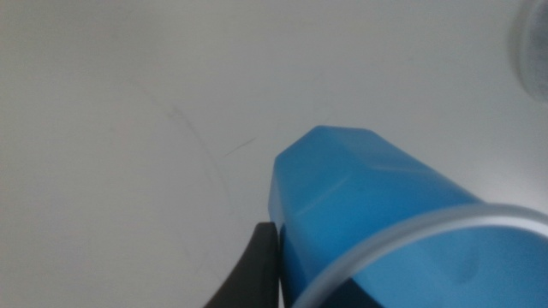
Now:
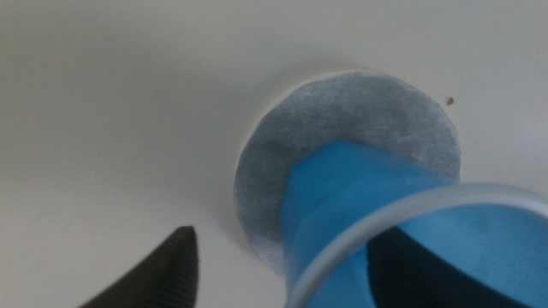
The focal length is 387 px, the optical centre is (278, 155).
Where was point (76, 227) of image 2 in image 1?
[402, 14]
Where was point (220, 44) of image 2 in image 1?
out of view
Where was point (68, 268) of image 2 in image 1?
[383, 42]
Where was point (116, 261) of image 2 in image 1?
[412, 50]
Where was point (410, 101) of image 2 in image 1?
out of view
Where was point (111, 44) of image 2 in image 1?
out of view
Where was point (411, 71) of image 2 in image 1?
out of view
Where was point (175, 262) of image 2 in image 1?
on the gripper
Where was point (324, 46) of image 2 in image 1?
out of view
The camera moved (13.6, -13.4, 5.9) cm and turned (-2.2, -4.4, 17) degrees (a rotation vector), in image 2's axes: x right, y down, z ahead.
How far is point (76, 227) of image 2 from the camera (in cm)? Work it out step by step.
Same point in image 1: (402, 14)
Lens distortion: small
Corrected for the turn = (402, 14) rotated by (2.2, 4.4, -17) degrees = (386, -43)
Parallax in x = 386 - 76 = 310 px
Pixels from centre = 386 - 278 = 108 px
Depth = (focal length * move right - pixels from centre * move ahead) / parallax = (387 * 13.6 - 108 * 5.9) / 310 = (5263.2 - 637.2) / 310 = 4626 / 310 = 14.9 cm
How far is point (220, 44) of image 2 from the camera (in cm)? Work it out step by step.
Same point in image 1: out of view, so can't triangulate
Depth ~ 14.2 cm
